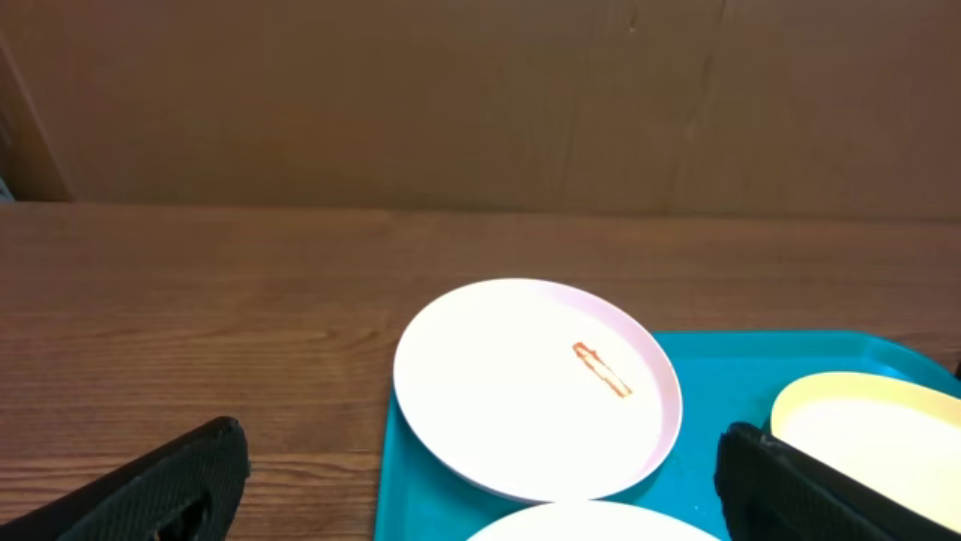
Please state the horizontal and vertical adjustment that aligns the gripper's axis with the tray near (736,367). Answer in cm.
right 19.6, down 15.9
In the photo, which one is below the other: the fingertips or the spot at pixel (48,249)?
the fingertips
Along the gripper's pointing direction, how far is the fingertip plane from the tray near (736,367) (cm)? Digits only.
23.4
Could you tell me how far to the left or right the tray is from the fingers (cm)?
right 19.6
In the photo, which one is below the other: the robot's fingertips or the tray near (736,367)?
the robot's fingertips
